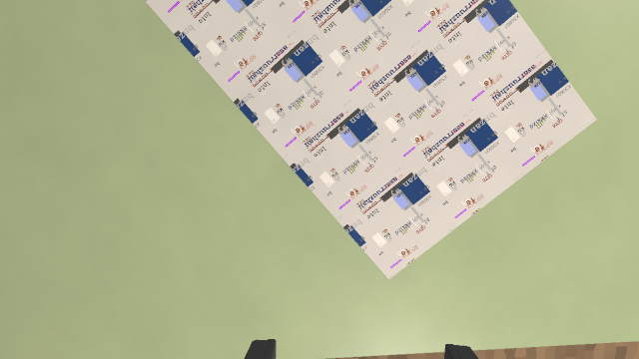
Operator: am i left of point (614, 31)
Robot: Yes
Operator: Find the left/right offset of the sheet of paper @ (388, 104) relative to the tips of the gripper. I need it in centimeters.
Robot: 4.0 to the right
Operator: fingers to point (354, 195) how far
I need it in centimeters. Number only.
Robot: 22.3
Operator: left/right distance from the fingertips to point (579, 271)
I need it in centimeters.
Robot: 20.6 to the right
